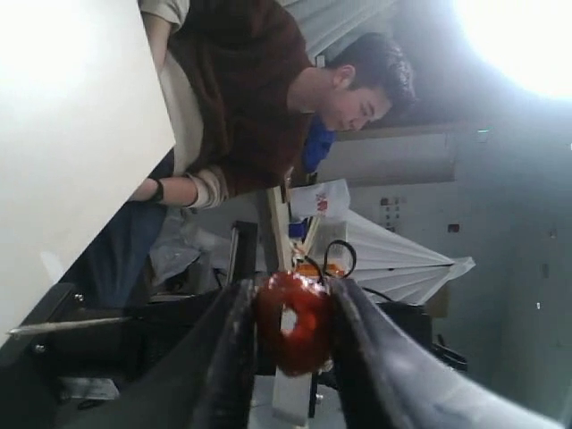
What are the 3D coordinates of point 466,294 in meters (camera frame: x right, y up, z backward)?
(2.152, -1.183, -5.254)

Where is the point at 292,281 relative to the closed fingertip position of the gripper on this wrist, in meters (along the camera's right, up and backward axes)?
(0.000, 0.009, 0.006)

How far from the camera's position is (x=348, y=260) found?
7.616ft

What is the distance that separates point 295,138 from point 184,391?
1261 millimetres

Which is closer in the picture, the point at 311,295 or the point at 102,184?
the point at 311,295

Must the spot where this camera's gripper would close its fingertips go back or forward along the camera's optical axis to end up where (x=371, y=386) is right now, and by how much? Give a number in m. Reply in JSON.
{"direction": "back", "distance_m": 0.046}

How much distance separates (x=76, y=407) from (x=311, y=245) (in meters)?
1.87

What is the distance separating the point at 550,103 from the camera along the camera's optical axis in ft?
12.07

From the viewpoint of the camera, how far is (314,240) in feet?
7.66

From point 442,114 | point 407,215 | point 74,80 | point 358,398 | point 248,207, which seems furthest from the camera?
point 407,215

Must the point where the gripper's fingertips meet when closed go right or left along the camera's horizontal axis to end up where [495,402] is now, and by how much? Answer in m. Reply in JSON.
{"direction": "right", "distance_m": 0.028}

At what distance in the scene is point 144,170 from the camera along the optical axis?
71.7cm

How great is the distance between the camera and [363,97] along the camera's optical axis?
114.8 cm

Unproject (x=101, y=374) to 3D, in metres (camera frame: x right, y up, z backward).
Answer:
(-0.185, -0.182, -0.448)

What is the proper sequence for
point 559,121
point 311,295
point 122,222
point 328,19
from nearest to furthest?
point 311,295
point 122,222
point 328,19
point 559,121

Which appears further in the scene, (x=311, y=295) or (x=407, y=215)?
(x=407, y=215)

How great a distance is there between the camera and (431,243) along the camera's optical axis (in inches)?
206.40

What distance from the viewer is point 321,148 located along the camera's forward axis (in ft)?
6.90

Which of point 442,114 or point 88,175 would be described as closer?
point 88,175

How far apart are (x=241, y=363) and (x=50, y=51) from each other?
20.94 inches

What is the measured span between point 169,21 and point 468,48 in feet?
9.13

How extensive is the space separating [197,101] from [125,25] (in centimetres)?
48.6

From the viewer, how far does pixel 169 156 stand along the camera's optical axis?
3.807 feet

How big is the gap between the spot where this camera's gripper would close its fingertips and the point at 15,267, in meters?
0.43

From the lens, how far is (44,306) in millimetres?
471

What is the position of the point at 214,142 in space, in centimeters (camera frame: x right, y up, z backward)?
(-19.7, 14.6, -123.0)

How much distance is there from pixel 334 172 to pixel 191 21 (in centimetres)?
382.3
